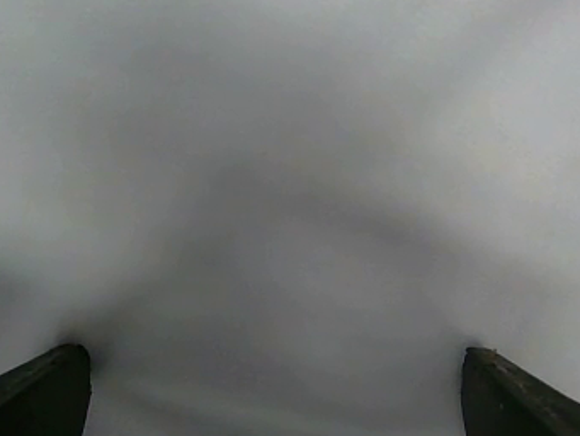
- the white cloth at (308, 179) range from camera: 13.9cm
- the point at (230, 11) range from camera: 13.2cm
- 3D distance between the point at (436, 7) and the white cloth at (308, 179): 4.1cm
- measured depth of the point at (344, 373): 14.9cm
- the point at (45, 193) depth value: 14.1cm
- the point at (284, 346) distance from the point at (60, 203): 5.7cm
